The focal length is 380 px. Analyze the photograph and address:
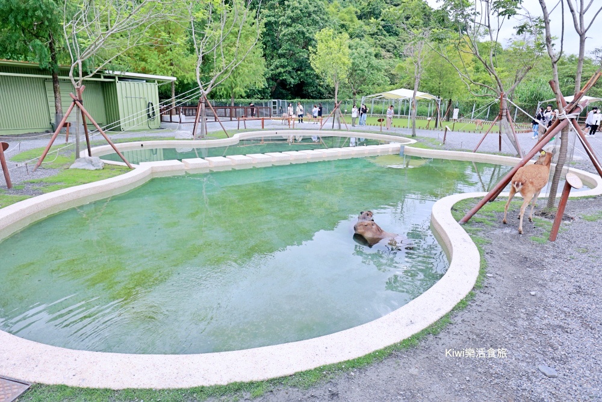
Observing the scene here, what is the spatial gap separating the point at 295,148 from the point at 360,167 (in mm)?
4069

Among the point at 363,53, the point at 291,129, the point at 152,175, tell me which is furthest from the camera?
the point at 363,53

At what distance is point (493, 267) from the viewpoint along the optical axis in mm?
4422

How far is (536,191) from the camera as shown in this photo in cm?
570

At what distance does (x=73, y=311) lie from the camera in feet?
12.9

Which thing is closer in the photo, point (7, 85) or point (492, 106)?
point (7, 85)

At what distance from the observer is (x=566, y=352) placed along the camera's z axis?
2.95m

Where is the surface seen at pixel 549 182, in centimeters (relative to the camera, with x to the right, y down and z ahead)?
(534, -40, 823)

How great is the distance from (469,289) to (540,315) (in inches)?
24.4

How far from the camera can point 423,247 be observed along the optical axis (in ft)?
18.8

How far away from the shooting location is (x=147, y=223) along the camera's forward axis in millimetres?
6492

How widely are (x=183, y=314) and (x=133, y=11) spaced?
890 cm

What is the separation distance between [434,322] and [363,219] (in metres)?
3.06

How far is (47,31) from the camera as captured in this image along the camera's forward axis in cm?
1450

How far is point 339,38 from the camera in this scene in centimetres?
2544

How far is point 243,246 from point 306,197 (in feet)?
9.81

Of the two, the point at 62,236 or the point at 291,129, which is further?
the point at 291,129

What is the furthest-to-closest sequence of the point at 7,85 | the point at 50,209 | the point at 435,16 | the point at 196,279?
the point at 7,85, the point at 435,16, the point at 50,209, the point at 196,279

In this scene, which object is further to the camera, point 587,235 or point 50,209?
point 50,209

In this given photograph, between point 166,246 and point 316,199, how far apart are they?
357 centimetres

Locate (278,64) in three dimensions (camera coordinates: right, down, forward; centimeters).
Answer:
(-207, -1246, 3512)

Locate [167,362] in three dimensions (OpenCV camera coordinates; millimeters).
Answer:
(-949, 1143, 2719)

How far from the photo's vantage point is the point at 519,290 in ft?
12.9
